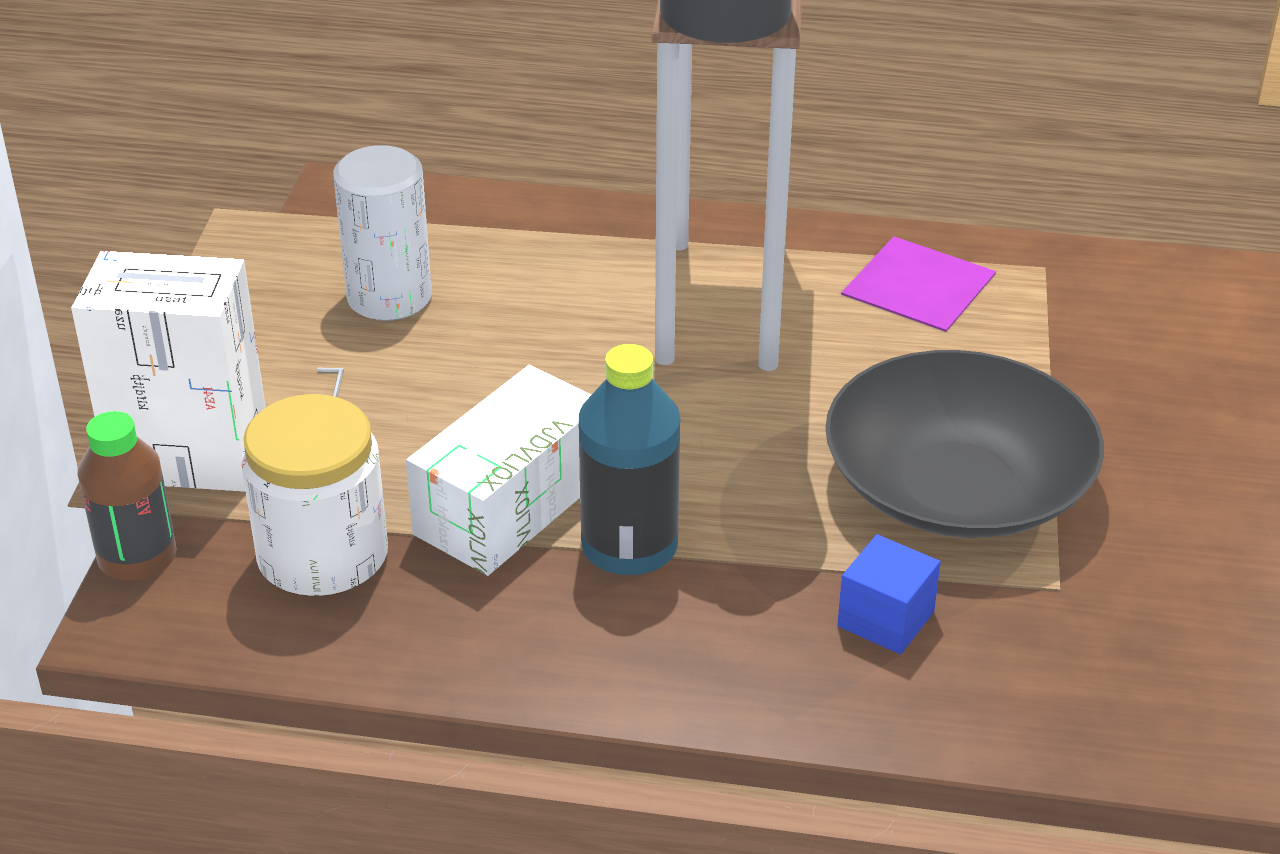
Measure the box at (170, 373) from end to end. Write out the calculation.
Real span ≈ 16.6 cm
Endpoints: (153, 254), (187, 487)
Apparent span = sqrt((187 - 153)^2 + (487 - 254)^2) = 235 px
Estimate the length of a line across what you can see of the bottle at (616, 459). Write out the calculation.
Real span ≈ 6.5 cm
Endpoints: (579, 459), (679, 459)
Apparent span = 679 - 579 = 100 px
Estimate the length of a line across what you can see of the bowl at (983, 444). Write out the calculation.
Real span ≈ 18.9 cm
Endpoints: (828, 444), (1103, 444)
Apparent span = 1103 - 828 = 275 px
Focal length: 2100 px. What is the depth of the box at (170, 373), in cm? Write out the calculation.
Distance = focal length * real span / apparent span = 2100 * 16.6 / 235 = 148.3 cm
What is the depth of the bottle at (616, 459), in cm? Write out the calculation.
Distance = focal length * real span / apparent span = 2100 * 6.5 / 100 = 136.5 cm
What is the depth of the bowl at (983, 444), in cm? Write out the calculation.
Distance = focal length * real span / apparent span = 2100 * 18.9 / 275 = 144.3 cm
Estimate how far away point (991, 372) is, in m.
1.515
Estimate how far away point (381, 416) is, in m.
1.528
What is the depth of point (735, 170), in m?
3.287
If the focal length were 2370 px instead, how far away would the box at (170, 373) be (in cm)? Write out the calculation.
Distance = focal length * real span / apparent span = 2370 * 16.6 / 235 = 167.4 cm
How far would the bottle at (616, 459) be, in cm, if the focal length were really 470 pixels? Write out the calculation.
Distance = focal length * real span / apparent span = 470 * 6.5 / 100 = 30.6 cm
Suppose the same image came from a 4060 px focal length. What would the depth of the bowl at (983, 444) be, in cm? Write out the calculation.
Distance = focal length * real span / apparent span = 4060 * 18.9 / 275 = 279.0 cm
